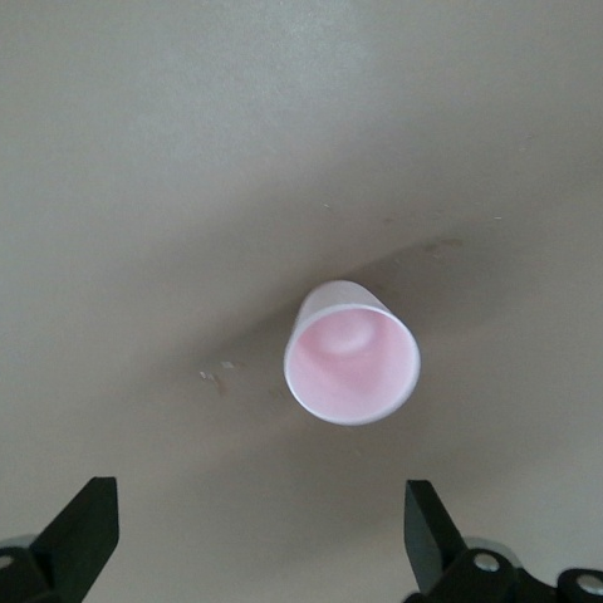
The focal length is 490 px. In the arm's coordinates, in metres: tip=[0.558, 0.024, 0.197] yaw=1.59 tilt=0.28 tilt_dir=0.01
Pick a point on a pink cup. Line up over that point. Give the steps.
Pink cup: pixel (353, 361)
Going straight down, the gripper lands at: (279, 295)
Error right in the image ~ 0.052 m
Error up in the image ~ -0.045 m
Image right, in the arm's axes = (cos(yaw), sin(yaw)) = (cos(1.59), sin(1.59)) = (-0.019, 1.000)
Image up, in the arm's axes = (-sin(yaw), cos(yaw)) = (-1.000, -0.019)
Move = error right * image right + error up * image up = 0.052 * (-0.019, 1.000) + (-0.045) * (-1.000, -0.019) = (0.044, 0.053) m
Target = tip + move = (0.558, 0.024) + (0.044, 0.053) = (0.602, 0.077) m
Distance to move = sqrt(0.044**2 + 0.053**2) = 0.069 m
Lined up before moving (within 0.02 m)? 0.069 >= 0.02, so no
